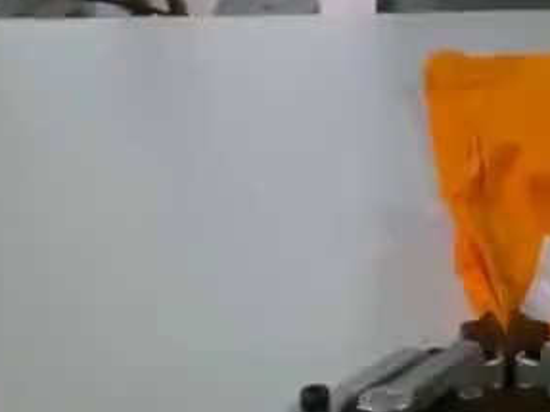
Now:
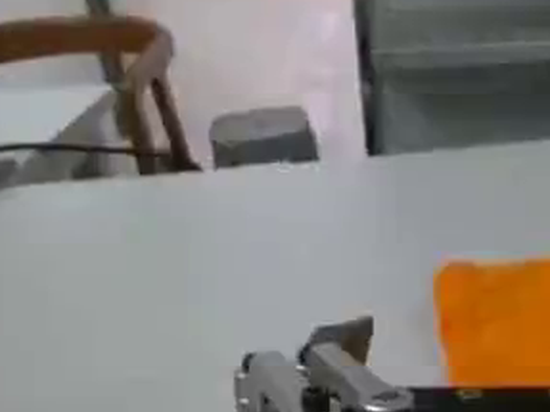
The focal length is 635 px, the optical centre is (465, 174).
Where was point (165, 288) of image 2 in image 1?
[135, 124]
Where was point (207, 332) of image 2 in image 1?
[177, 170]
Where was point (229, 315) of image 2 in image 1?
[203, 154]
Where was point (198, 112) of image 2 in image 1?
out of view
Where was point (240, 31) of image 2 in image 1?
out of view
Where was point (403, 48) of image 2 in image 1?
out of view
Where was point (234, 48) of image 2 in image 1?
out of view
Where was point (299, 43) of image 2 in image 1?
out of view
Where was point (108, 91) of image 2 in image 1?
out of view
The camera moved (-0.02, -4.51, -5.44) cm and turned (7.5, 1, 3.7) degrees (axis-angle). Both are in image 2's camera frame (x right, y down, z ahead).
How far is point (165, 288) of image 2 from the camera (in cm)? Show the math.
In image 1: (135, 124)
Lens distortion: small
Without the rotation = (135, 124) rotated by (-7.5, -1, -3.7) degrees = (121, 229)
Shift in y = 229 − 288 = -59 px
Pixels from centre = 229 − 174 = 55 px
Depth = (focal length × move down − pixels from centre × move ahead) ÷ shift = (635 × (-4.51) − 55 × (-5.44)) ÷ (-59) = (-2863.85 − (-299.2)) ÷ (-59) = -2564.65 ÷ (-59) = 43.5 cm
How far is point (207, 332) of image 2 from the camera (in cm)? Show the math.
In image 1: (177, 170)
Lens distortion: small
Without the rotation = (177, 170) rotated by (-7.5, -1, -3.7) degrees = (164, 273)
Shift in y = 273 − 332 = -59 px
Pixels from centre = 273 − 174 = 99 px
Depth = (focal length × move down − pixels from centre × move ahead) ÷ shift = (635 × (-4.51) − 99 × (-5.44)) ÷ (-59) = (-2863.85 − (-538.56)) ÷ (-59) = -2325.29 ÷ (-59) = 39.4 cm
